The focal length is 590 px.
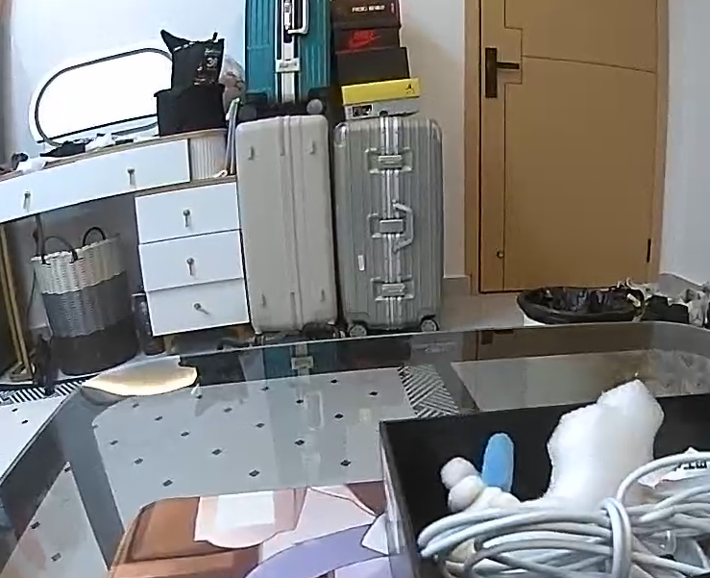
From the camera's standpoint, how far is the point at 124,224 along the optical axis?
2.131 meters

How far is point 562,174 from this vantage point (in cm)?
242.0

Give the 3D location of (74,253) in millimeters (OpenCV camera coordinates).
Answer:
(-941, -164, 1833)

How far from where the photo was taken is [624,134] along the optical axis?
2.391 metres

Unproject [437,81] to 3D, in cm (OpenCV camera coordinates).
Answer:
(29.9, -85.8, 229.9)

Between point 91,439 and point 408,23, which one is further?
point 408,23

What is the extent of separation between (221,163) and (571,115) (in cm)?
144.9

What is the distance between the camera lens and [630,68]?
2318 millimetres

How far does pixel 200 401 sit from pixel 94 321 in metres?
1.659

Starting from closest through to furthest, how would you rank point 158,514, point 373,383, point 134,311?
1. point 158,514
2. point 373,383
3. point 134,311

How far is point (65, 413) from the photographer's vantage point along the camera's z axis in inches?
19.12

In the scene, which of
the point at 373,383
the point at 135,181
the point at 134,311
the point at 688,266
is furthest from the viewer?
the point at 688,266

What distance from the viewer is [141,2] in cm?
205.3

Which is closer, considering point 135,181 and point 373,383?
point 373,383

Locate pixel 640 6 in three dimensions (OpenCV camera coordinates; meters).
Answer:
(1.177, -1.361, 2.244)

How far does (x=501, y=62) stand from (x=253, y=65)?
104.4 cm

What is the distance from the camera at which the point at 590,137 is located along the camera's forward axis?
238.7 centimetres

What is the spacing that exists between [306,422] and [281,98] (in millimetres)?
1620

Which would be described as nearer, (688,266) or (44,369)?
(44,369)

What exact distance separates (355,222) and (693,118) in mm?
1547

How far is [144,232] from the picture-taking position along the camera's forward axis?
1874mm

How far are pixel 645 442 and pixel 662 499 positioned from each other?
3.5cm

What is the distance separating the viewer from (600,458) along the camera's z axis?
0.612 ft
